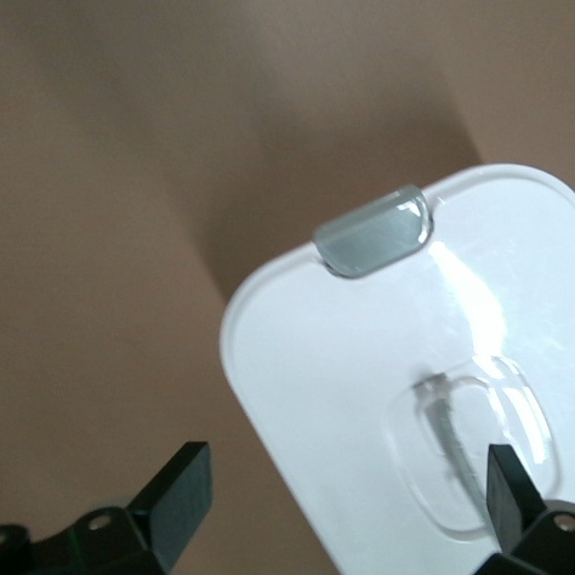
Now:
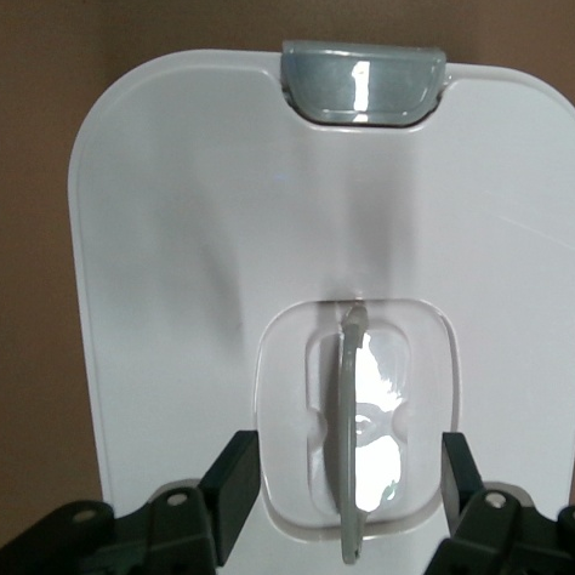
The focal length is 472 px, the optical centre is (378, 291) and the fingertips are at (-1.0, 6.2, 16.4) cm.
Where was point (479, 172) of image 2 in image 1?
[485, 254]
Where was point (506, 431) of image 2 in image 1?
out of view
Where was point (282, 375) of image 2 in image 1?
[409, 440]
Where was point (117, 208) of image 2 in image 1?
[264, 386]
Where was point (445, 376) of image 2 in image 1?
[525, 397]
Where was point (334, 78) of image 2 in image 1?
[353, 245]
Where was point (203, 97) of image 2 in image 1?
[280, 296]
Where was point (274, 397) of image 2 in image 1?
[411, 456]
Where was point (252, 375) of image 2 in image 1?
[389, 448]
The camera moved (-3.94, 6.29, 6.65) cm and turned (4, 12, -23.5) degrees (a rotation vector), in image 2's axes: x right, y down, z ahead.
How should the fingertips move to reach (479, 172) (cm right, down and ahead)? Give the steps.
In image 1: (485, 254)
Lens distortion: small
With the camera's turn undone = (485, 254) rotated by (-4, -12, 23.5) degrees = (386, 312)
Shift in y = 312 - 172 = 140 px
Pixels from centre = 312 - 291 = 21 px
Depth = (focal length * move down - pixels from centre * move ahead) / shift = (472 * 6.29 - 21 * 6.65) / 140 = (2968.88 - 139.65) / 140 = 2829.23 / 140 = 20.2 cm
Right of the camera = (x - centre x) * depth / focal length = (479 - 378) * 20.2 / 472 = 4.3 cm
Down from the camera = (y - centre y) * depth / focal length = (172 - 291) * 20.2 / 472 = -5.1 cm
From the fingertips = (right, down, depth) - fingertips = (4.3, -5.1, 20.2) - (-1.0, 6.2, 16.4) = (5.3, -11.3, 3.8) cm
Between the fingers? no
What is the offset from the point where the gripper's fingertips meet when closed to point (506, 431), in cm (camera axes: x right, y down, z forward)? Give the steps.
In image 1: out of view, so can't triangulate
Depth by eye ~ 24.1 cm
Right of the camera = (x - centre x) * depth / focal length = (506 - 378) * 24.1 / 472 = 6.5 cm
Down from the camera = (y - centre y) * depth / focal length = (431 - 291) * 24.1 / 472 = 7.1 cm
From the fingertips = (right, down, depth) - fingertips = (6.5, 7.1, 24.1) - (-1.0, 6.2, 16.4) = (7.5, 0.9, 7.7) cm
Between the fingers? no
